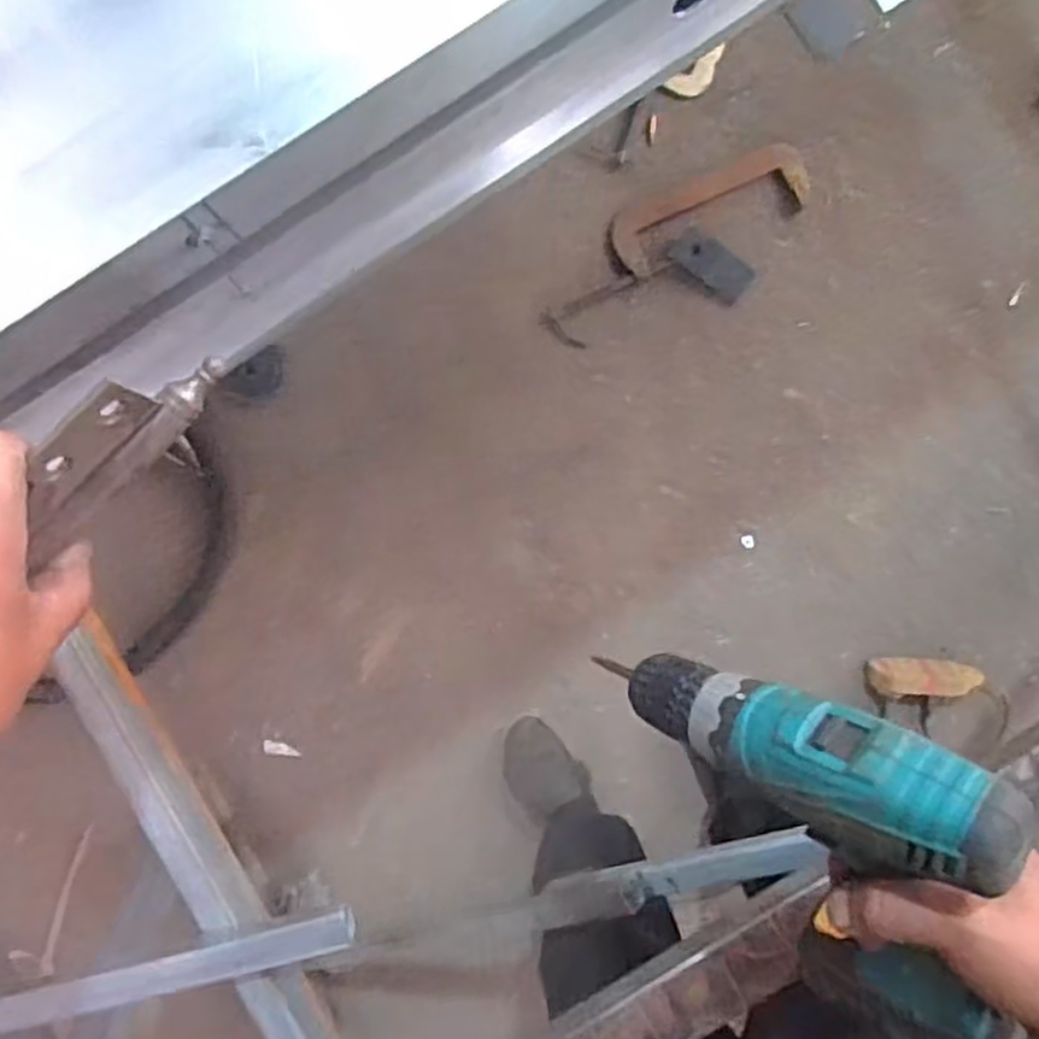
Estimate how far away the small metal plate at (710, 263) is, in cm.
132.1
